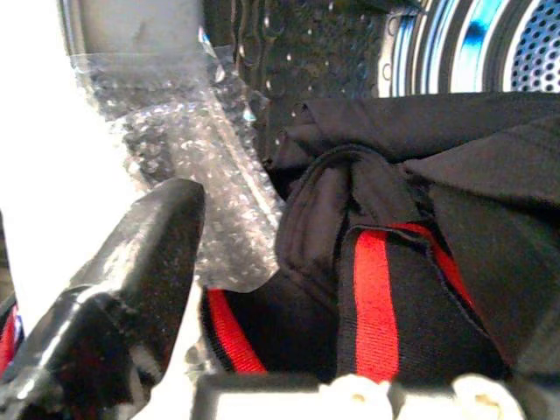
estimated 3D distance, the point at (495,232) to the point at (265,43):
30.1 centimetres
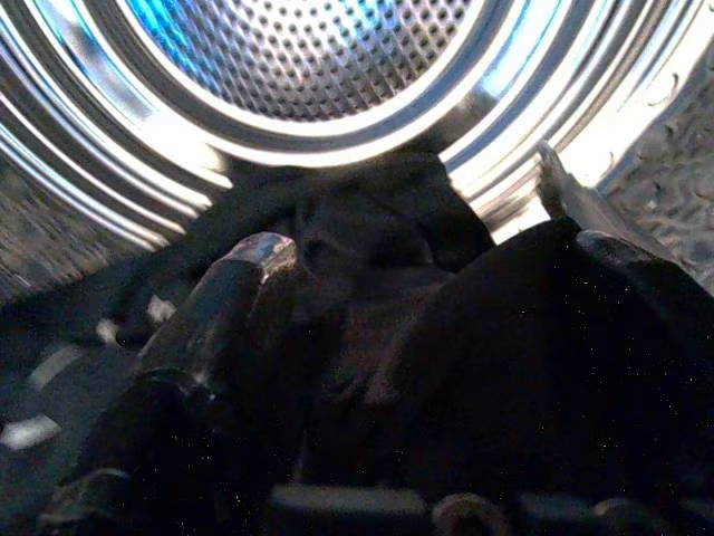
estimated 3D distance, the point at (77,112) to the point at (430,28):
31.9 centimetres
